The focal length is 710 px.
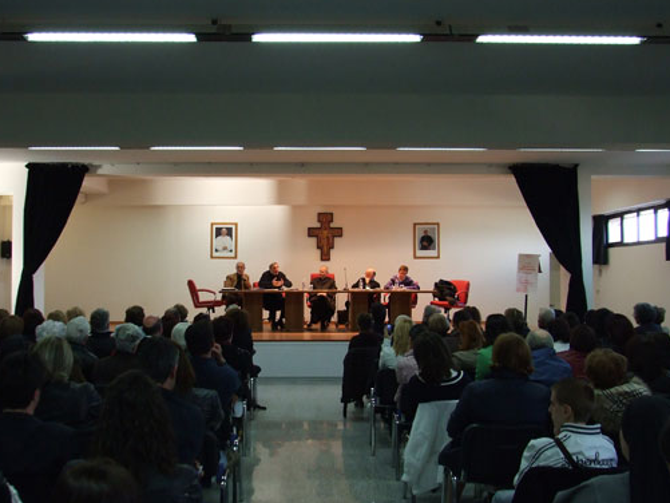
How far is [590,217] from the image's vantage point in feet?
35.3

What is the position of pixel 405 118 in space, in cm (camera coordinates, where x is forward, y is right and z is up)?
(757, 75, 141)

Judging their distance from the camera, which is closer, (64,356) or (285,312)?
(64,356)

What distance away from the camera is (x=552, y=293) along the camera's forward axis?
12.4 m

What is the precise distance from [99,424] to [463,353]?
325cm

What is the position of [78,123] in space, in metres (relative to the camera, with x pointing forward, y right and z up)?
(7.43, -2.69, 1.34)

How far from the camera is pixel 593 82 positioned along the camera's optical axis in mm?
7005

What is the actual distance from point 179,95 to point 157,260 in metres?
7.84

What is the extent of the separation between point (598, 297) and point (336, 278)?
5.36 m

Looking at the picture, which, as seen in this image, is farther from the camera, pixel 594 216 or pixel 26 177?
pixel 594 216

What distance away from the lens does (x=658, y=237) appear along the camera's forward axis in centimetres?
1255

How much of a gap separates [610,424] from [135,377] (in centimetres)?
206

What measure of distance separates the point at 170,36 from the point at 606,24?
3139 millimetres

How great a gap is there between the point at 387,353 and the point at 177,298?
953cm

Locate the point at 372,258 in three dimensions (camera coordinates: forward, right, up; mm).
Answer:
(14957, 779, -153)

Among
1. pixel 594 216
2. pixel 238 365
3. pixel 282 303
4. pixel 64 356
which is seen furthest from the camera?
pixel 594 216

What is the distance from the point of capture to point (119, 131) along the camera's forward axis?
745cm

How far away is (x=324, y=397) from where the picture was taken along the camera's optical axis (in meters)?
8.52

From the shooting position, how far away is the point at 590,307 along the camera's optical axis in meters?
10.7

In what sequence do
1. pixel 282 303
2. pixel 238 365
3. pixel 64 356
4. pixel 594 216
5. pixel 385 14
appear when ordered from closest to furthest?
pixel 64 356 → pixel 385 14 → pixel 238 365 → pixel 282 303 → pixel 594 216

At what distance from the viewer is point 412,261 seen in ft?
49.1

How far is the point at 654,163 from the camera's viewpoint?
1107 centimetres

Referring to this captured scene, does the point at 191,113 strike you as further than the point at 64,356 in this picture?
Yes
